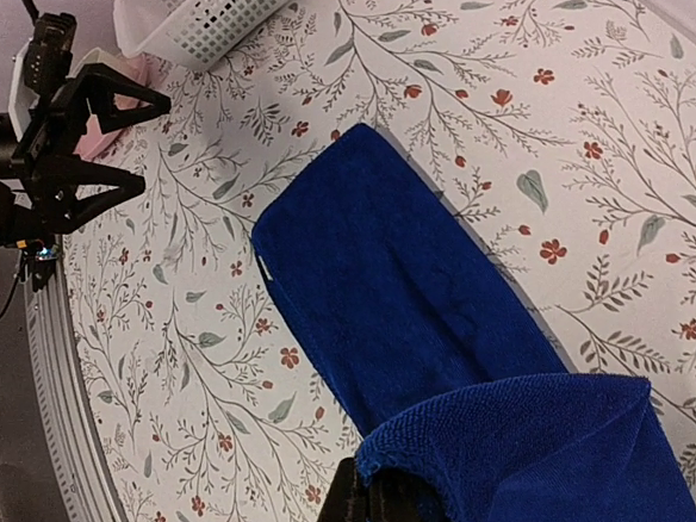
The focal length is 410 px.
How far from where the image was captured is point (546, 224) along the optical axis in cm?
24.4

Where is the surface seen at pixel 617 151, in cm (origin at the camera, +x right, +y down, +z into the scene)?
(18.7, -7.7, 23.2)

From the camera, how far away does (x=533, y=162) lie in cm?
25.7

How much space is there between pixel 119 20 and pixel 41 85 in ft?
0.949

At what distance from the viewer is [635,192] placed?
222 millimetres

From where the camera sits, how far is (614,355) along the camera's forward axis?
0.674 feet

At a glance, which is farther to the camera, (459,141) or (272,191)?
(272,191)

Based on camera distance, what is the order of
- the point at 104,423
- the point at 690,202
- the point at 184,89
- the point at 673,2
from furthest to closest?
the point at 184,89 → the point at 104,423 → the point at 673,2 → the point at 690,202

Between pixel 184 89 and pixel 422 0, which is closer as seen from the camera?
pixel 422 0

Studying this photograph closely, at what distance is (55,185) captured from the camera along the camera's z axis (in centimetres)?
22.1

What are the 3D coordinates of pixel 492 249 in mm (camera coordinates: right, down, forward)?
(95, -8, 255)

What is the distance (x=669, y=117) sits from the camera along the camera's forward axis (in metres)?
0.219

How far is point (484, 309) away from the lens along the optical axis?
0.242m

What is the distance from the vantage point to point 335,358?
0.898 ft

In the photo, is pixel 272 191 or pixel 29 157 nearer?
pixel 29 157

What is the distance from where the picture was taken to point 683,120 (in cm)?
21.4

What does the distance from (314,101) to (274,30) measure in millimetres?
144

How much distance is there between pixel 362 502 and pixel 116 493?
42.4cm

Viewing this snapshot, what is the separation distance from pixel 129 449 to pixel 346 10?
1.675 feet

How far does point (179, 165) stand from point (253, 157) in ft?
0.355

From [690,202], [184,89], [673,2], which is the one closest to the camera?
[690,202]

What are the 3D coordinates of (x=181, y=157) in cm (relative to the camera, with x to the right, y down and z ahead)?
(-18.5, -11.4, 41.6)

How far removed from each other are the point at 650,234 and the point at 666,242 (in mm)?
13
